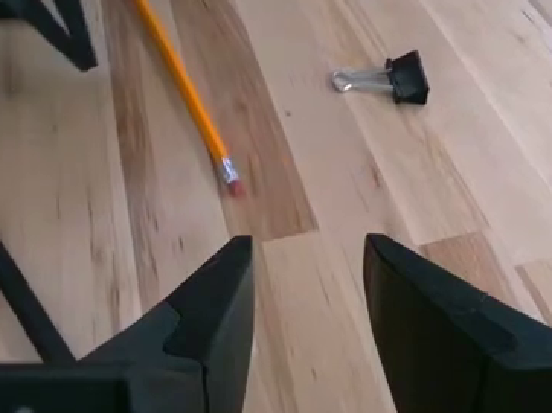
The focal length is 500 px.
<question>If the binder clip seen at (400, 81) slid a bit leftward in the camera's view, would the room between it and the gripper become smaller or larger? Return JSON.</question>
<answer>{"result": "smaller"}</answer>
<question>With the least rotation, the arm should get the binder clip off the edge of the image. Should the camera yaw left or right? Return JSON.</question>
<answer>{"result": "left"}</answer>
